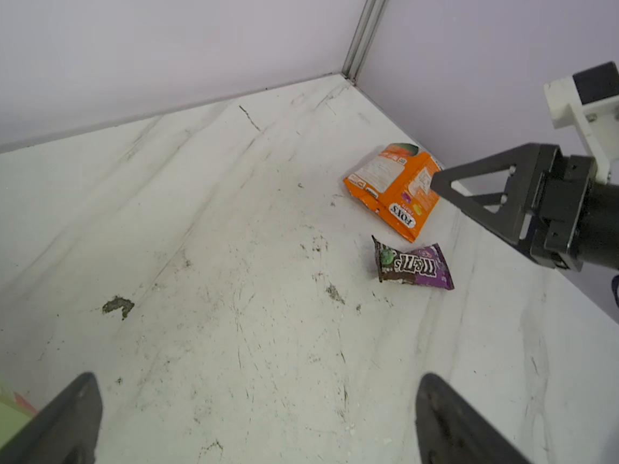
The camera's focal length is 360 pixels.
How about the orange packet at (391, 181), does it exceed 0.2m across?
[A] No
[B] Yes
[A] No
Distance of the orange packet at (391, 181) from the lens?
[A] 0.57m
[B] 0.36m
[A] 0.57m
